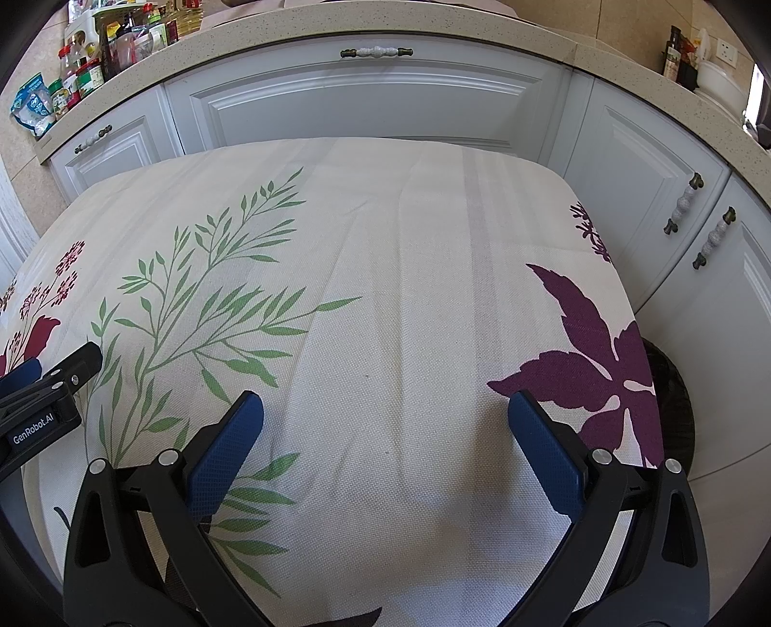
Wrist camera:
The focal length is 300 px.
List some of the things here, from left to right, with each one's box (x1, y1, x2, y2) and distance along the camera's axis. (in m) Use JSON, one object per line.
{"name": "floral tablecloth", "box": [0, 138, 663, 627], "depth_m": 0.139}
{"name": "white kitchen cabinet", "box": [166, 34, 572, 164], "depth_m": 0.431}

